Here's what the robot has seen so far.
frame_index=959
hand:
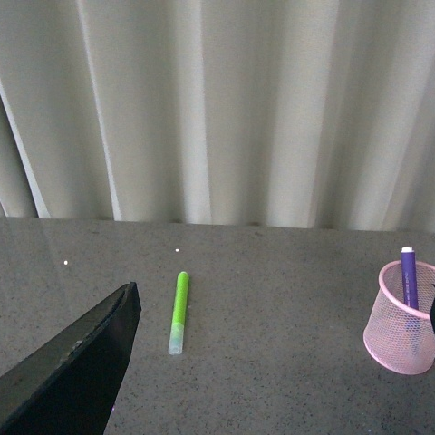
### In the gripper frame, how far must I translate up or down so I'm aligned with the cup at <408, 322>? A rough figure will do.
down: 20 cm

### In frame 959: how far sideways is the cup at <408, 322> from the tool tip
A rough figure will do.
right: 15 cm

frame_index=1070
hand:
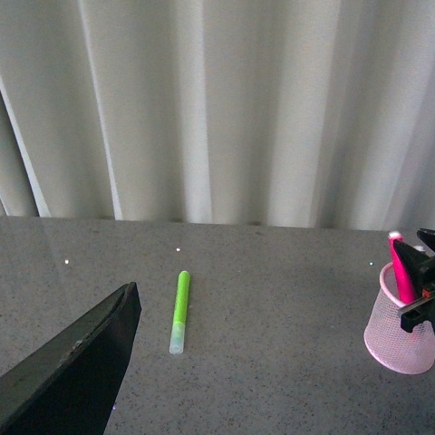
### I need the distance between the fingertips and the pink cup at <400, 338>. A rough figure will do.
approximately 33 cm

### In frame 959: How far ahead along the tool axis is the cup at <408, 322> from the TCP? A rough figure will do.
approximately 18 cm

